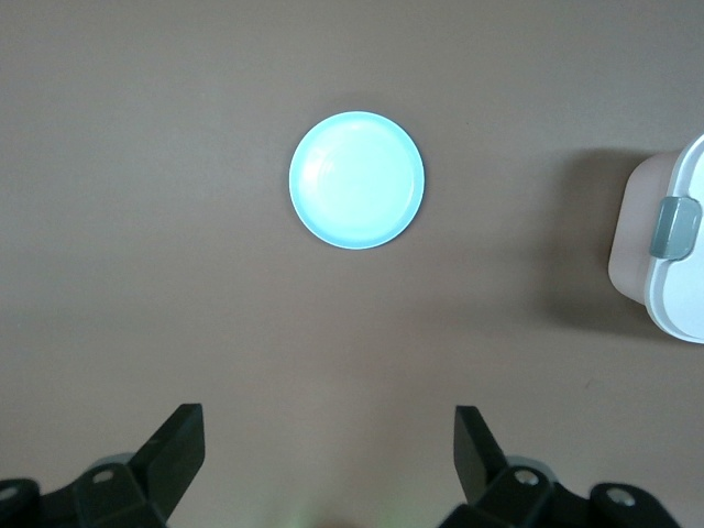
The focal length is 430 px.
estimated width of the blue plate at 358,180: 184 mm
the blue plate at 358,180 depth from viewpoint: 593 mm
